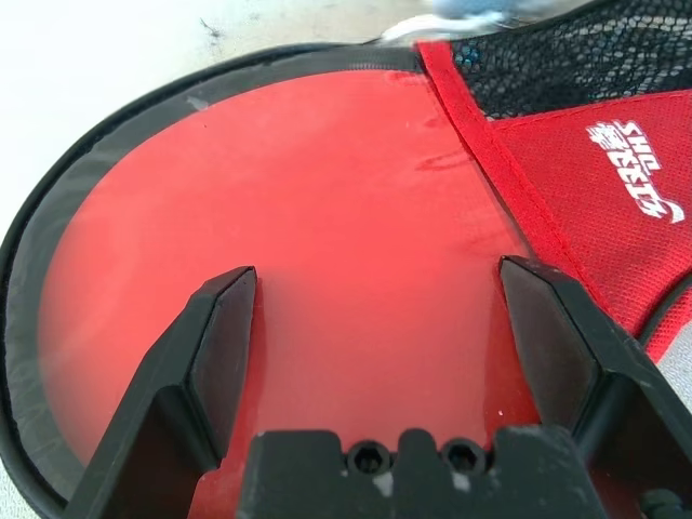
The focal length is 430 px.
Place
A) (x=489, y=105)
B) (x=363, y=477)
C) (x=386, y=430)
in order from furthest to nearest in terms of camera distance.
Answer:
(x=489, y=105) > (x=386, y=430) > (x=363, y=477)

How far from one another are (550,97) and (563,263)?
6.8 cm

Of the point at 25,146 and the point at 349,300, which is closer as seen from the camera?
the point at 349,300

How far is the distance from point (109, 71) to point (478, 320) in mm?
205

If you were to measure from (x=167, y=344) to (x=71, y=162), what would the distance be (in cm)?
10.8

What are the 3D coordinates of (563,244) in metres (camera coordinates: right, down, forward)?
(0.063, -0.005, 0.123)

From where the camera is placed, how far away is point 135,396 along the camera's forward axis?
0.073 meters

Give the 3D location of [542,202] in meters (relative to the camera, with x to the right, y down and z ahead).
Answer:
(0.060, -0.018, 0.130)

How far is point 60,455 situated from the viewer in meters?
0.112

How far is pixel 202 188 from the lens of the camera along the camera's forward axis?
14.6cm

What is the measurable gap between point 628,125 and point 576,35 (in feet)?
0.158

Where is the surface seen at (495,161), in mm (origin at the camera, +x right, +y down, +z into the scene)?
(49, -33, 140)

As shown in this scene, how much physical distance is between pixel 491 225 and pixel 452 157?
1.13 inches

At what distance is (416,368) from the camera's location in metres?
0.114

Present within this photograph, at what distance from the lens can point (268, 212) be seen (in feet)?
0.460

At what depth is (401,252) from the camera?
5.13 inches

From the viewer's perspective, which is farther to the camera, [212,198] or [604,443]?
[212,198]

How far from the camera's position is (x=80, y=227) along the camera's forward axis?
5.61 inches

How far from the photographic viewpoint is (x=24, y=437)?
0.114 meters

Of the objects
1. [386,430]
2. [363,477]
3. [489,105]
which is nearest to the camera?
[363,477]

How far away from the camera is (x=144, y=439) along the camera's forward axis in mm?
68

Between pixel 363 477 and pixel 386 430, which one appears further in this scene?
pixel 386 430

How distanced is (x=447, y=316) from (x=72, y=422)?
10.7 cm
